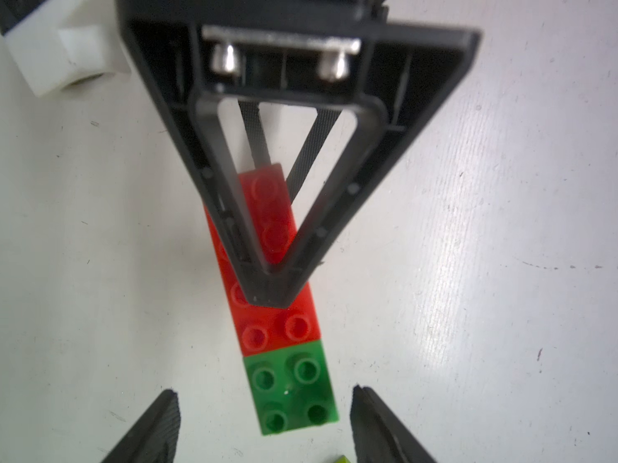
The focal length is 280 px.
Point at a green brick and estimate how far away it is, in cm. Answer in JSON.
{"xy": [286, 373], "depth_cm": 10.7}
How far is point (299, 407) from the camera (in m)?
0.108
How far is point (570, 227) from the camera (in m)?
0.218
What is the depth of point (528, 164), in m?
0.217
